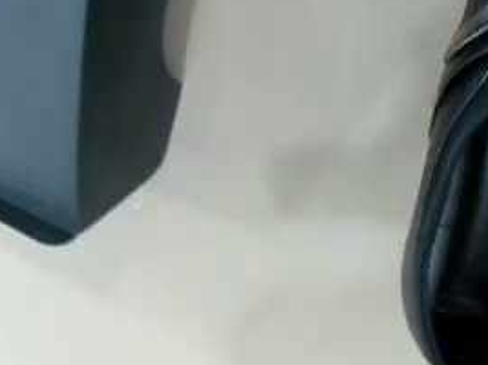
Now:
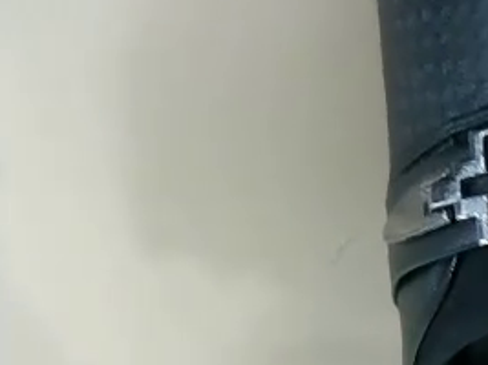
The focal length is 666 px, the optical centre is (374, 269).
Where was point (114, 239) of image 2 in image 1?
out of view
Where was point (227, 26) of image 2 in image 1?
[159, 323]
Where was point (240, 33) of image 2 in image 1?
[165, 330]
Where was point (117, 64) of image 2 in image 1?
[99, 308]
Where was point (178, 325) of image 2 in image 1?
out of view
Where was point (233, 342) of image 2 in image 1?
out of view
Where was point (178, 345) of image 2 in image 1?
out of view
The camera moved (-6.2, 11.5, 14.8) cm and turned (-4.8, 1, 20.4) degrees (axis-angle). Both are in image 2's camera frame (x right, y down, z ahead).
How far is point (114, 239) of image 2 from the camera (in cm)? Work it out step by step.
Match in image 1: out of view, so can't triangulate
Estimated depth ≈ 23.8 cm
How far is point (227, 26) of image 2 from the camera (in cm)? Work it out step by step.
Match in image 1: (159, 323)
Lens distortion: too large to triangulate
Estimated depth ≈ 19.4 cm
